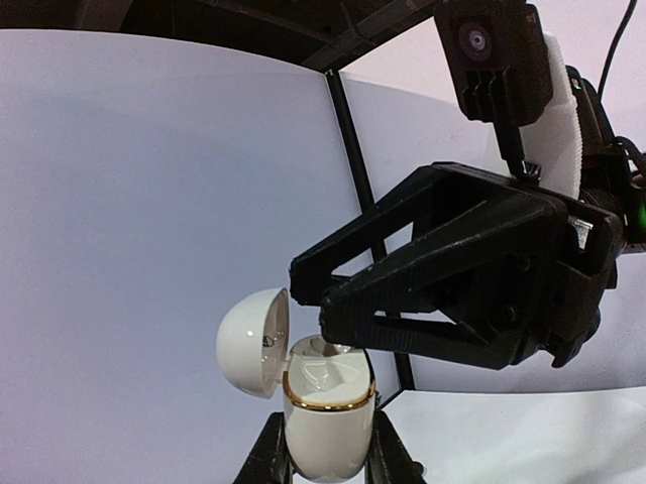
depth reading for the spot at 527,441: 18.4 in
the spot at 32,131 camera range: 15.9 in
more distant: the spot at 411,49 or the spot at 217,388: the spot at 411,49
